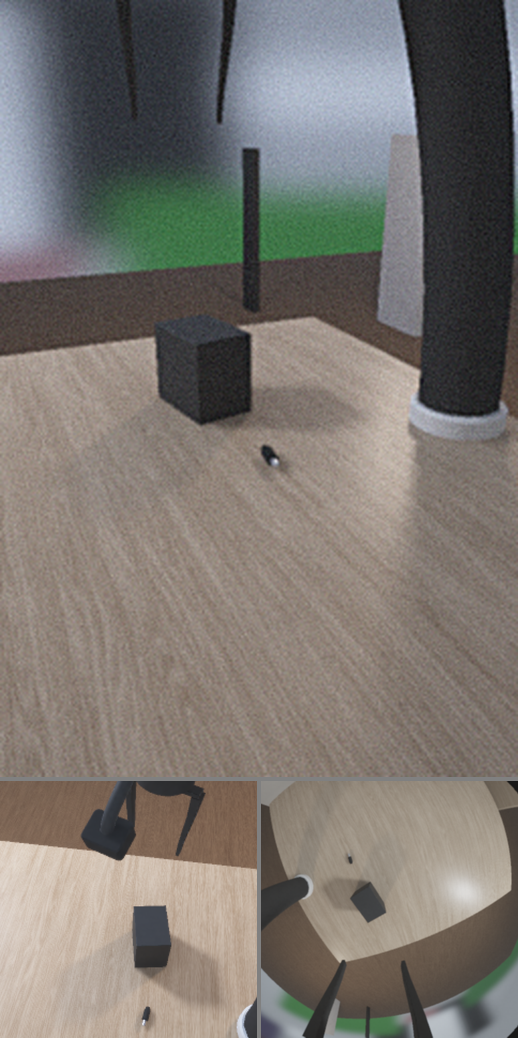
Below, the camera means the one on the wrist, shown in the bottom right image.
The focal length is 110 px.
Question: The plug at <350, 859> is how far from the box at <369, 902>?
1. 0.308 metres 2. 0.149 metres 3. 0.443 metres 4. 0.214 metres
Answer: 2

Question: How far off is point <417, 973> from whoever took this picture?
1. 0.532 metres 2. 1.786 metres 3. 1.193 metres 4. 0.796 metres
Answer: 2

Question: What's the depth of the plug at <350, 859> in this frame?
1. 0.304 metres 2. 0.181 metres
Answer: 1

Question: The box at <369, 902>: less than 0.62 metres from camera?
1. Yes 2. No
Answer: 1

